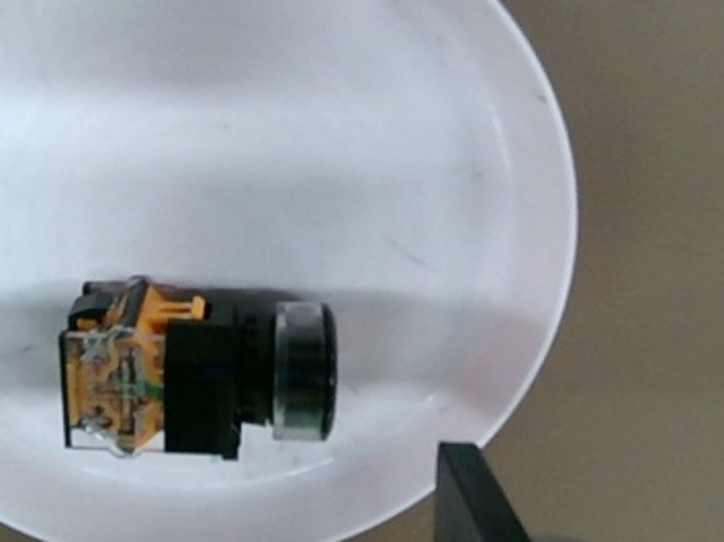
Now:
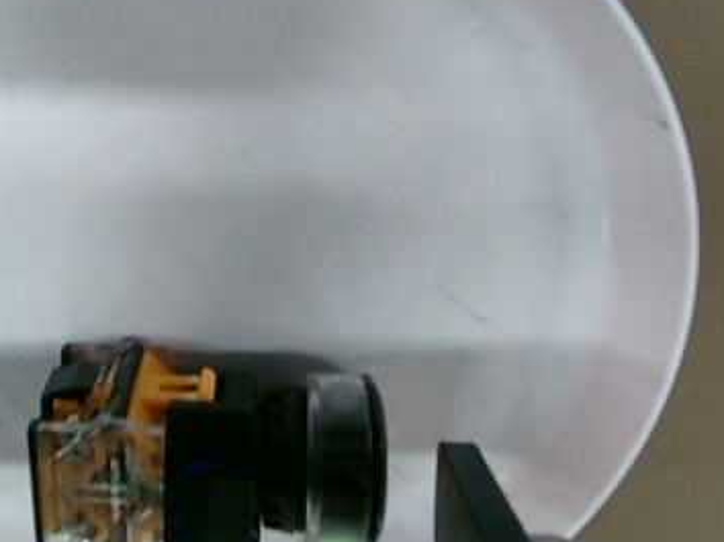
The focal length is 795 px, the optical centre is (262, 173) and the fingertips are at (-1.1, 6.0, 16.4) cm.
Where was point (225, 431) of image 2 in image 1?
[211, 343]
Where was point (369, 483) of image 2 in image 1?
[322, 382]
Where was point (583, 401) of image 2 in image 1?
[498, 329]
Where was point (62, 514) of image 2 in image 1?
[84, 407]
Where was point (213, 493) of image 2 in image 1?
[202, 392]
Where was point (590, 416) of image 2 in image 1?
[502, 340]
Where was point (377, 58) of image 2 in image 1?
[328, 54]
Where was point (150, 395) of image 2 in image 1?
[153, 316]
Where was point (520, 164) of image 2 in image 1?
[442, 135]
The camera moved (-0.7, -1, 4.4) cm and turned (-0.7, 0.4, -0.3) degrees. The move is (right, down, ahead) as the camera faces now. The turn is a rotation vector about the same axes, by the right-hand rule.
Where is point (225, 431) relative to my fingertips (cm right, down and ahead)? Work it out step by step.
In image 1: (211, 343)
Lens distortion: small
With the camera's turn undone = (211, 343) rotated by (0.7, -0.4, 0.3) degrees = (205, 333)
Shift in y = 333 - 431 = -98 px
Pixels from centre = 333 - 173 = 160 px
Depth = (focal length * move down - pixels from centre * move ahead) / shift = (795 * (-1) - 160 * 4.4) / (-98) = (-795 - 704) / (-98) = -1499 / (-98) = 15.3 cm
Right of the camera = (x - centre x) * depth / focal length = (225 - 262) * 15.3 / 795 = -0.7 cm
Down from the camera = (y - centre y) * depth / focal length = (431 - 173) * 15.3 / 795 = 5.0 cm
Offset = (right, down, depth) - fingertips = (-0.7, 5.0, 15.3) - (-1.1, 6.0, 16.4) = (0.4, -1.0, -1.1) cm
Between the fingers? maybe
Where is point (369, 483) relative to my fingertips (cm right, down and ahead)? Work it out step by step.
In image 1: (322, 382)
Lens distortion: small
With the camera's turn undone = (322, 382) rotated by (0.7, -0.4, 0.3) degrees = (315, 372)
Shift in y = 372 - 483 = -111 px
Pixels from centre = 372 - 173 = 199 px
Depth = (focal length * move down - pixels from centre * move ahead) / shift = (795 * (-1) - 199 * 4.4) / (-111) = (-795 - 875.6) / (-111) = -1670.6 / (-111) = 15.1 cm
Right of the camera = (x - centre x) * depth / focal length = (369 - 262) * 15.1 / 795 = 2.0 cm
Down from the camera = (y - centre y) * depth / focal length = (483 - 173) * 15.1 / 795 = 5.9 cm
Offset = (right, down, depth) - fingertips = (2.0, 5.9, 15.1) - (-1.1, 6.0, 16.4) = (3.1, -0.1, -1.3) cm
Between the fingers? maybe
